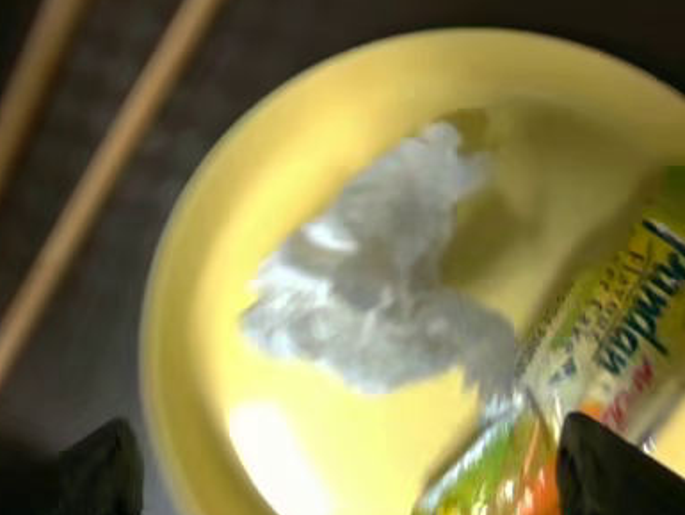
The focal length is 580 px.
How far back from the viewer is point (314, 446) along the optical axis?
0.189 m

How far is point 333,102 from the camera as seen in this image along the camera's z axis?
0.565 feet

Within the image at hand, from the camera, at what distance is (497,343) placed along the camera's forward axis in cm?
17.4

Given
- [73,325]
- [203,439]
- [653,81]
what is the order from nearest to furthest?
[653,81] < [203,439] < [73,325]

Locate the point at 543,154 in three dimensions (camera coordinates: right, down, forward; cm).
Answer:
(6.0, -3.1, 17.2)

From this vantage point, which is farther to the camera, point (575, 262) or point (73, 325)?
point (73, 325)

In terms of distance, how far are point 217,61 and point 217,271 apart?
73mm

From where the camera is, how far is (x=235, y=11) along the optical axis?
0.196 m

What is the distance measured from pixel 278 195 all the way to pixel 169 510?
11.7cm

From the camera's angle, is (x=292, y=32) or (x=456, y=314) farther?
(x=292, y=32)

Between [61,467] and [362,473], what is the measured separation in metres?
0.125

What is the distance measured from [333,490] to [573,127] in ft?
0.444

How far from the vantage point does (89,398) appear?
8.22 inches

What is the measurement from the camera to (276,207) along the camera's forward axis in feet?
0.607

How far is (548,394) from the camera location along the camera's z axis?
0.552ft

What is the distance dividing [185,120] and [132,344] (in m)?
0.081

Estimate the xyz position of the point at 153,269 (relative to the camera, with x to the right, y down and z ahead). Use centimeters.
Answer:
(-6.6, 0.4, 20.3)

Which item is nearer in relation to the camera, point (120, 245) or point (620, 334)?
point (620, 334)

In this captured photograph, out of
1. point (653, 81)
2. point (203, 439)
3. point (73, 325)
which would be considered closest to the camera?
point (653, 81)

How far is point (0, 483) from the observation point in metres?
0.217

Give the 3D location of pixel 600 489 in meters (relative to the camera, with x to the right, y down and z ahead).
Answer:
(0.033, 0.030, 0.074)

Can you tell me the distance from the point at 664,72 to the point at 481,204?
0.065 metres

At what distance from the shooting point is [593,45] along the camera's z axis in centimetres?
17.3
